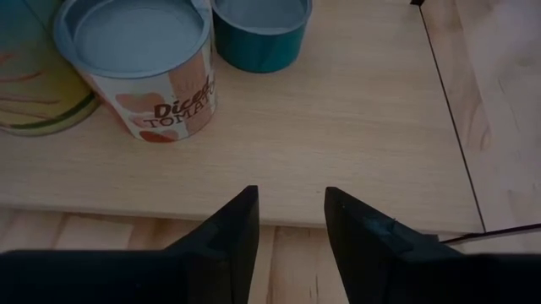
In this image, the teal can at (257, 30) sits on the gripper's left.
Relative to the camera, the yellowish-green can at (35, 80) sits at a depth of 13.0 cm.
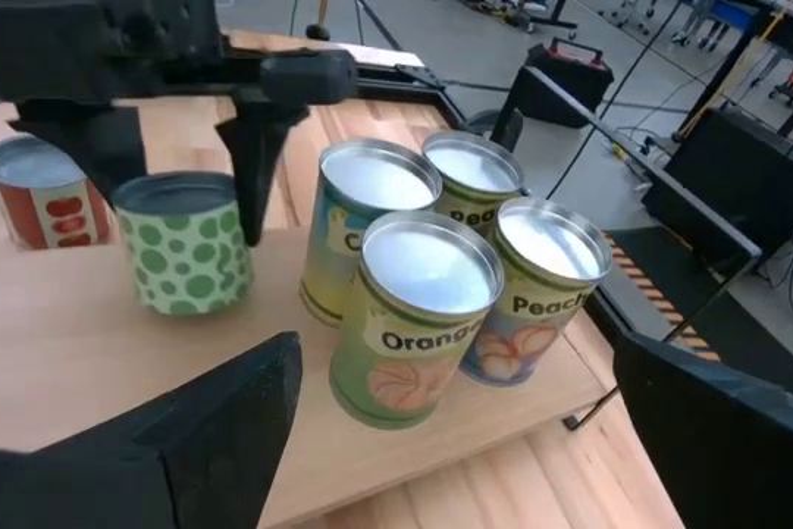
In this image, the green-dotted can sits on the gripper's left.
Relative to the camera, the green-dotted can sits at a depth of 22.4 cm.
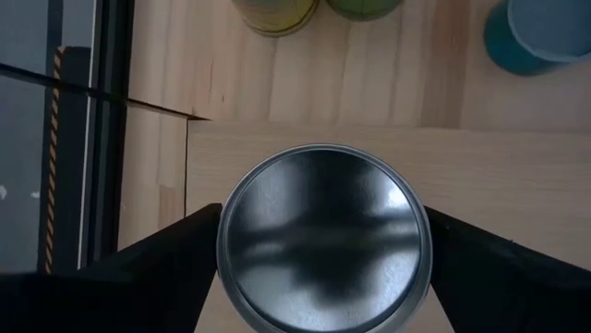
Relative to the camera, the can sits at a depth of 8.9 cm.
